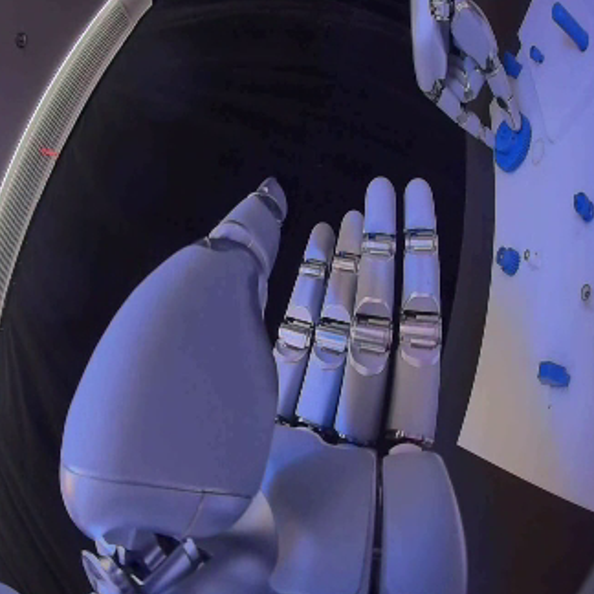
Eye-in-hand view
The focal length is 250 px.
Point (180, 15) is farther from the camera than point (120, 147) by 4.3 inches.
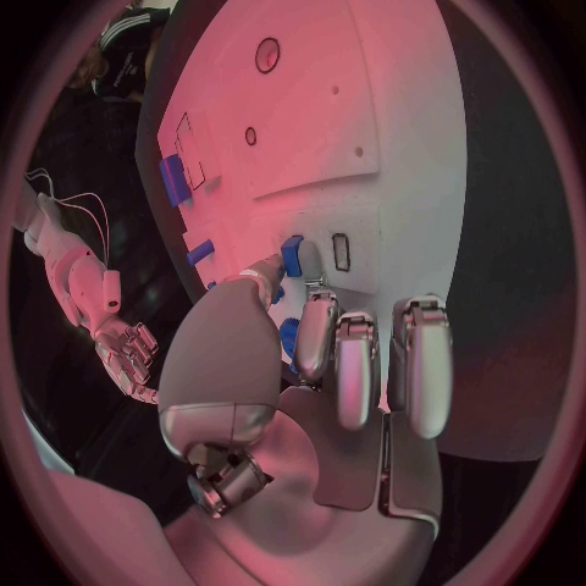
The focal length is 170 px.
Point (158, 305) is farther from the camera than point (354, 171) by 32.3 inches.
